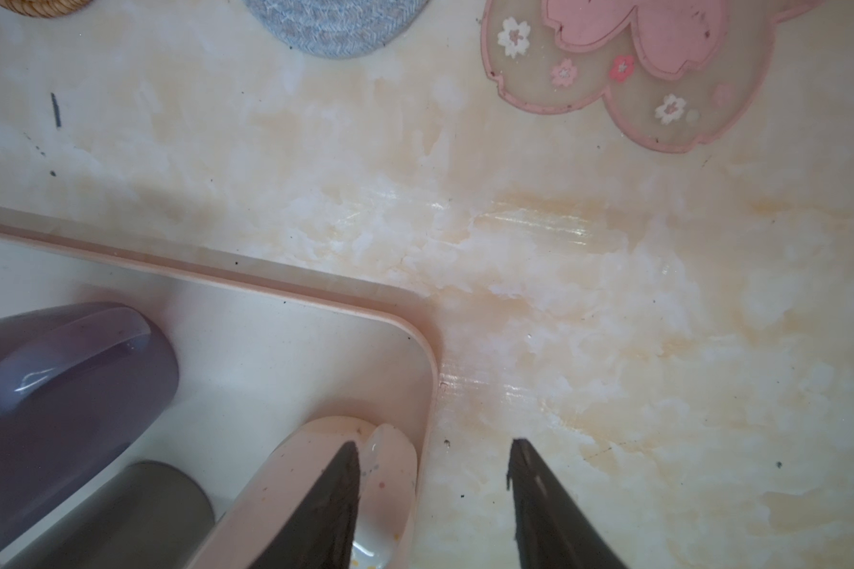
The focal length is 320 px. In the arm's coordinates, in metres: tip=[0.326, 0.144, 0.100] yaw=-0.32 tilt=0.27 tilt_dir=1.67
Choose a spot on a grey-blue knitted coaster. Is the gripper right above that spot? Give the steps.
Grey-blue knitted coaster: at (331, 29)
Where the gripper would land: (447, 335)
Offset right in the image ≈ -0.054 m
Offset up in the image ≈ 0.139 m
Image right, in the arm's axes = (cos(yaw), sin(yaw)) = (cos(-0.32), sin(-0.32)) = (0.949, -0.315)
Image up, in the arm's axes = (-sin(yaw), cos(yaw)) = (0.315, 0.949)
Move = offset right × image right + offset up × image up = -0.054 × (0.949, -0.315) + 0.139 × (0.315, 0.949) = (-0.007, 0.149) m
New position = tip + move = (0.326, 0.144) + (-0.007, 0.149) = (0.319, 0.293) m
Distance to move = √((-0.007)² + 0.149²) = 0.149 m
Lined up (within 0.02 m)? 0.149 ≥ 0.02, so no
